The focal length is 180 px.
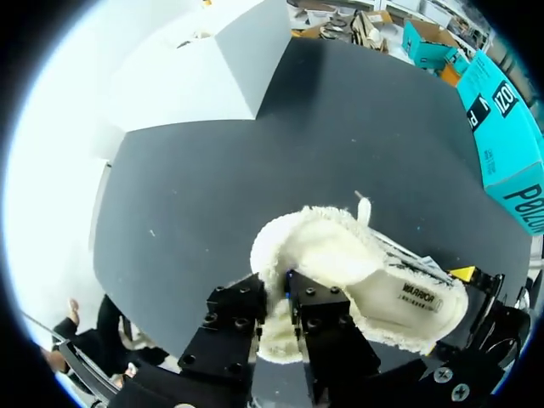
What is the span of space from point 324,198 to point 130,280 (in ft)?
1.163

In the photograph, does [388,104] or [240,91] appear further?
[388,104]

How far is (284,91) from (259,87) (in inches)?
1.74

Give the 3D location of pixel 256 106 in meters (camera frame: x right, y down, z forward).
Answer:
(-0.029, -0.143, 0.220)

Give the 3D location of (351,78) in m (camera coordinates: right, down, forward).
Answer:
(0.123, -0.217, 0.221)

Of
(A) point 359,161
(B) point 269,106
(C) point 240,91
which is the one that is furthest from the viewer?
(B) point 269,106

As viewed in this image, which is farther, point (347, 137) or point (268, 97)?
point (268, 97)

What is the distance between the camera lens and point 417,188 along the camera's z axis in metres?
0.176

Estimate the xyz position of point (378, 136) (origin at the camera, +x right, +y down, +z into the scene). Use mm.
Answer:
(135, -97, 197)

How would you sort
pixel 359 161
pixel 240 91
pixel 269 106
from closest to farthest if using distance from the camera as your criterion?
pixel 240 91, pixel 359 161, pixel 269 106

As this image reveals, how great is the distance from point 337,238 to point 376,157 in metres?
0.136

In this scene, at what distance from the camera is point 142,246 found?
0.760 feet

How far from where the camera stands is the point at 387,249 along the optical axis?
0.543ft

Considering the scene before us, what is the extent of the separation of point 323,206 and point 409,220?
0.110 meters

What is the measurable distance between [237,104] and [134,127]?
0.284m

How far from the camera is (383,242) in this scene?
0.171 m

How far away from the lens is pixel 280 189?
205mm

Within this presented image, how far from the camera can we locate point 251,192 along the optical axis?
21.1 centimetres

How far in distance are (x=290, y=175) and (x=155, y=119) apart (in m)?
0.277

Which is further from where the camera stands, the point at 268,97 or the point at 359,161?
the point at 268,97

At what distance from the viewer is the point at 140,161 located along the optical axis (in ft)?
0.875

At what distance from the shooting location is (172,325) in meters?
0.200

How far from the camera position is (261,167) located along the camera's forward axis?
21.5cm
